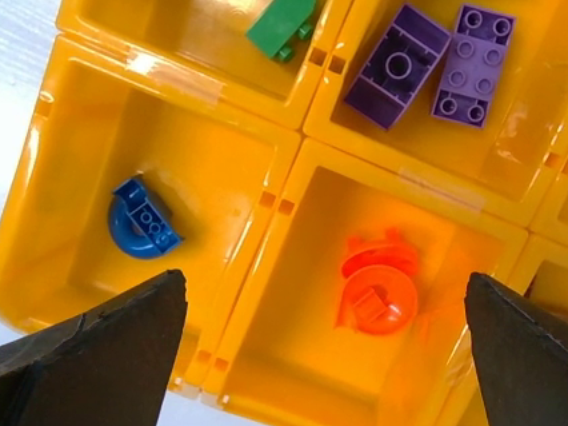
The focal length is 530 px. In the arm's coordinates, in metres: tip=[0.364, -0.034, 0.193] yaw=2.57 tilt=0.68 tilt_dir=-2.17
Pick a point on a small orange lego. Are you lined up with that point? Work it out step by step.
Small orange lego: at (380, 267)
Spot straight below the gripper: (331, 194)
Gap right in the image ~ 0.030 m
Gap up in the image ~ -0.041 m
Image right, in the arm's axes = (cos(yaw), sin(yaw)) = (cos(2.57), sin(2.57)) = (-0.841, 0.541)
Image up, in the arm's axes = (-sin(yaw), cos(yaw)) = (-0.541, -0.841)
Move = gap right * image right + gap up * image up = 0.030 * (-0.841, 0.541) + (-0.041) * (-0.541, -0.841) = (-0.003, 0.051) m
New position = tip + move = (0.364, -0.034) + (-0.003, 0.051) = (0.361, 0.017) m
Length of the move = sqrt((-0.003)**2 + 0.051**2) = 0.051 m
Lined up (within 0.02 m)? 0.051 >= 0.02, so no
